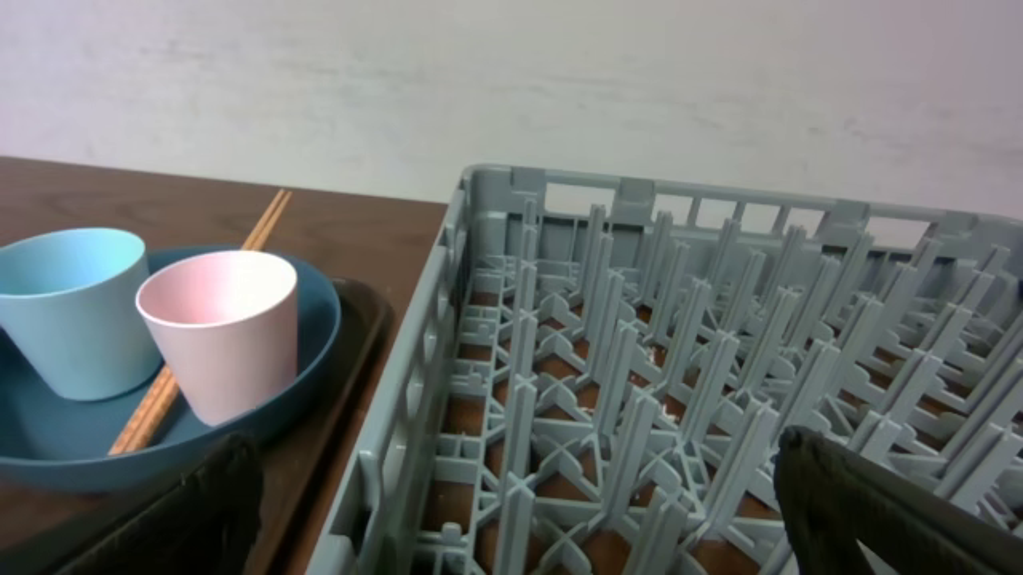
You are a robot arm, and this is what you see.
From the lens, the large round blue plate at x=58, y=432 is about 28.6 centimeters away.
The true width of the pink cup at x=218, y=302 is 7.0 centimeters.
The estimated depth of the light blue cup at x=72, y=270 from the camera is 30.3 centimeters.
